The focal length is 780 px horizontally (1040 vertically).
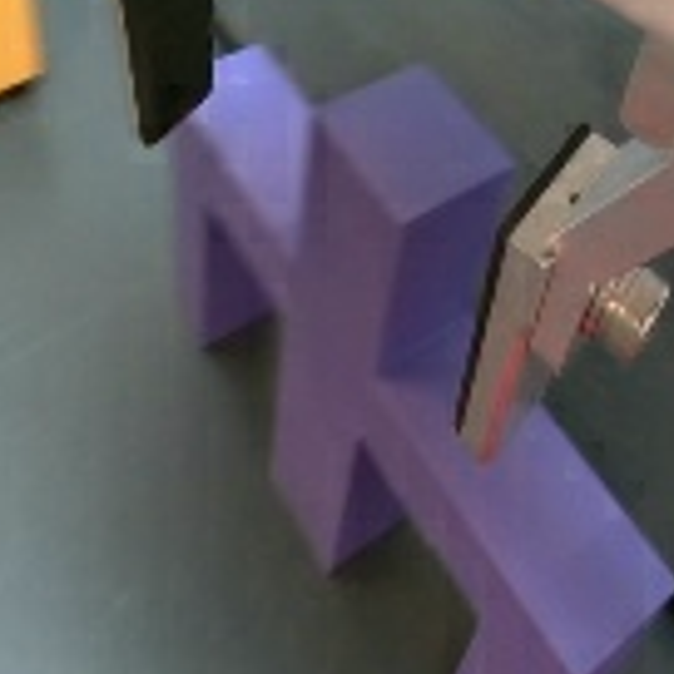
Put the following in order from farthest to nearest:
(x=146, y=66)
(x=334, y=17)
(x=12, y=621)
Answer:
(x=334, y=17) > (x=12, y=621) > (x=146, y=66)

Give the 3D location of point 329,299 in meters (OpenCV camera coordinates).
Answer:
(-0.002, -0.006, 0.176)

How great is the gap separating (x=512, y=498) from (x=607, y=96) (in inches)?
5.04

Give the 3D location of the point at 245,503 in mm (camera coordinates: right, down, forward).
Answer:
(-28, 37, 229)

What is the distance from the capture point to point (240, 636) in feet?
0.678

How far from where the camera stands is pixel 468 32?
0.276m

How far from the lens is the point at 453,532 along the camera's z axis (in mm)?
162

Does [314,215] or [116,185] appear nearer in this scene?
[314,215]

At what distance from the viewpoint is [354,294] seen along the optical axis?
6.60 inches

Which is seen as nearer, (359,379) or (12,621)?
(359,379)

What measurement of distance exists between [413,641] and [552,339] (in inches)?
4.53

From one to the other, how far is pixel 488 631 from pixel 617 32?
157 millimetres

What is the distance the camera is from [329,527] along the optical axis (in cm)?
21.0

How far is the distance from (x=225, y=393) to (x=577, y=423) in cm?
11.0

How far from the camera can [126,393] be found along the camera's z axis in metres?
0.242

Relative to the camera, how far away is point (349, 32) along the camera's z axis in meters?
0.301

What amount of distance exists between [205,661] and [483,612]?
80mm

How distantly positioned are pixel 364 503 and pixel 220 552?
1.75 inches

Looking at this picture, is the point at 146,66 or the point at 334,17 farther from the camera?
the point at 334,17

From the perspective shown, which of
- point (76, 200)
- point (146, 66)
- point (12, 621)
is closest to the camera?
point (146, 66)

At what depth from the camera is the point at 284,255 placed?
0.622 feet

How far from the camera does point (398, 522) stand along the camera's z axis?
233 millimetres

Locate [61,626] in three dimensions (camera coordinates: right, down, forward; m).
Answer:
(-0.074, 0.059, 0.200)
